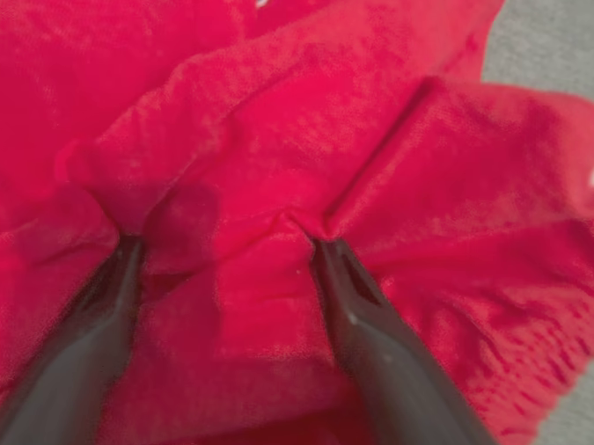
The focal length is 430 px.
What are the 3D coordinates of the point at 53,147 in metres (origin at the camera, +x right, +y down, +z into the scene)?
(-0.052, -0.016, 0.087)

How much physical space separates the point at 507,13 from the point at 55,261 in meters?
0.136

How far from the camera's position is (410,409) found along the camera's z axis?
0.223 ft

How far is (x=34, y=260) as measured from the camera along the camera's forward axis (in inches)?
3.40

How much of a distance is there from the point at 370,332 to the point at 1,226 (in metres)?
0.075

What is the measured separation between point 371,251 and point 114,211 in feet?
0.188

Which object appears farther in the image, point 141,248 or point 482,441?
point 141,248

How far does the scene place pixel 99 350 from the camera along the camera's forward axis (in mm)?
73

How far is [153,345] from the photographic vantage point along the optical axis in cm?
9.0

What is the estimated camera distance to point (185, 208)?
0.305 feet

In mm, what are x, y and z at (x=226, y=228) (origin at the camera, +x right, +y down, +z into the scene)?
(-15, 1, 94)

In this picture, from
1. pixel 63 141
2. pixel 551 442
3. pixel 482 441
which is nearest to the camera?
pixel 482 441

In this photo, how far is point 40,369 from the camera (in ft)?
0.213

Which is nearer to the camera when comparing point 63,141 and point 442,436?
point 442,436

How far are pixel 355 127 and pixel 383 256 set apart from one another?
0.029 meters

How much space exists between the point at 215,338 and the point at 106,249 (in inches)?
1.18

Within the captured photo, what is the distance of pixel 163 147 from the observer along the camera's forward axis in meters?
0.088

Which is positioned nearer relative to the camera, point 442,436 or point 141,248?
point 442,436

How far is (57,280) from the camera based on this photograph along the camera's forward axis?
0.284 ft

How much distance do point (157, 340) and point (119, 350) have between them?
0.011m

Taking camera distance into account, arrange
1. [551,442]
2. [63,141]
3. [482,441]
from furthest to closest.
[551,442], [63,141], [482,441]

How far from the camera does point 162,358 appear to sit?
9.0cm

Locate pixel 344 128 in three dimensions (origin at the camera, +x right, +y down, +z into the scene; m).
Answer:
(0.010, -0.021, 0.097)
